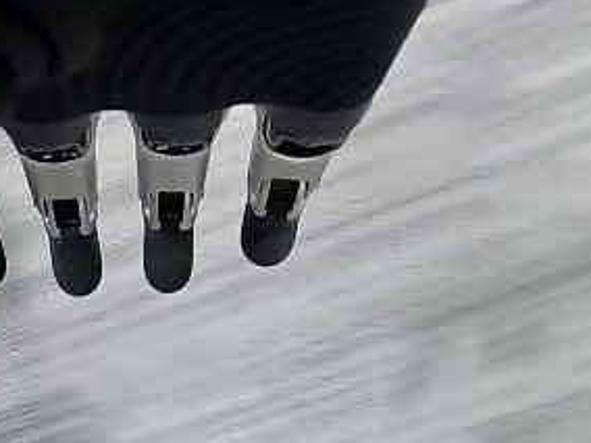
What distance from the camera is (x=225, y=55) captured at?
74 mm

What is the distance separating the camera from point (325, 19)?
7.6cm

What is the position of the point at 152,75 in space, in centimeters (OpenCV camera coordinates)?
(-1.6, -1.6, 7.3)

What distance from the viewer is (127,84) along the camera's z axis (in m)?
0.073

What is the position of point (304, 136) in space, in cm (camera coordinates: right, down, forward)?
(0.1, -1.4, 11.8)

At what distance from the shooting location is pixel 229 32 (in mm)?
70

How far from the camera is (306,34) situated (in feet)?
0.250

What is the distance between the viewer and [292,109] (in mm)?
99

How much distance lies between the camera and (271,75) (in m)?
0.083

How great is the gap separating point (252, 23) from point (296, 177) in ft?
0.265

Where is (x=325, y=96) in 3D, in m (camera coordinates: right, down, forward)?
(0.003, -0.017, 0.096)

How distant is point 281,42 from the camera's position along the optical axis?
2.96 inches

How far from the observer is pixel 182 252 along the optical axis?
168mm
